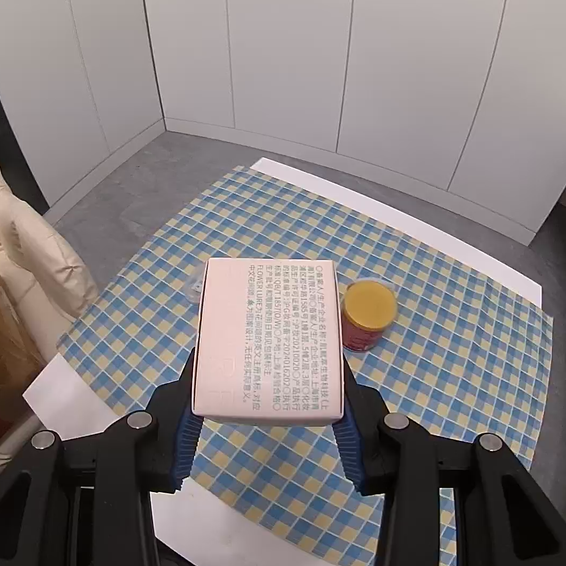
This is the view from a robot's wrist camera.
The box seen at column 269, row 347 has a depth from the camera of 93 mm.
In reality, the box seen at column 269, row 347 is 42 mm wide.
